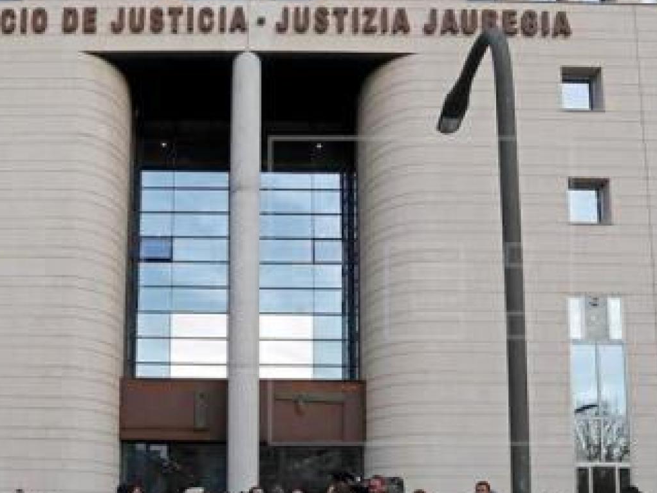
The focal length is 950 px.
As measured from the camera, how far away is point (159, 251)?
33.3 meters

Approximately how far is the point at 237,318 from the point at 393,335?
467cm

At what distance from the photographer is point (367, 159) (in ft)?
101

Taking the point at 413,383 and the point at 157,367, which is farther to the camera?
the point at 157,367

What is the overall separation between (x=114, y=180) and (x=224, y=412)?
26.8 ft

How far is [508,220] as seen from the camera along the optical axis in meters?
11.0

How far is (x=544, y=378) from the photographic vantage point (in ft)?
88.6

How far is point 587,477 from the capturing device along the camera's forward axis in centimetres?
2665

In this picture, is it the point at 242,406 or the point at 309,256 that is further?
the point at 309,256

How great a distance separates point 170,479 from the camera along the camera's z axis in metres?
30.1

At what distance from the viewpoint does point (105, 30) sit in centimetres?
2967

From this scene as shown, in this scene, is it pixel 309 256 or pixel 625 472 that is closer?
pixel 625 472

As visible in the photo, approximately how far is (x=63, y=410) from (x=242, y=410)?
5.13 metres

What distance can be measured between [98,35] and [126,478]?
14.0 metres

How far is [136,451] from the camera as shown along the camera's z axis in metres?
30.2

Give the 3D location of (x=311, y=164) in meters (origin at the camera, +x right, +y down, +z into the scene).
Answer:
(-0.62, -2.91, 33.95)

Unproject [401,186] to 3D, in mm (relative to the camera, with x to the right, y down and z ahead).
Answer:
(2213, -1789, 28822)

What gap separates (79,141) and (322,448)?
12.1 metres

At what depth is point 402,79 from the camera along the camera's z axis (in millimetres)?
29530

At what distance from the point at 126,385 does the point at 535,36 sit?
55.2ft

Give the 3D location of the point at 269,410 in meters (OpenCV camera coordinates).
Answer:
(-1.84, 5.12, 29.27)
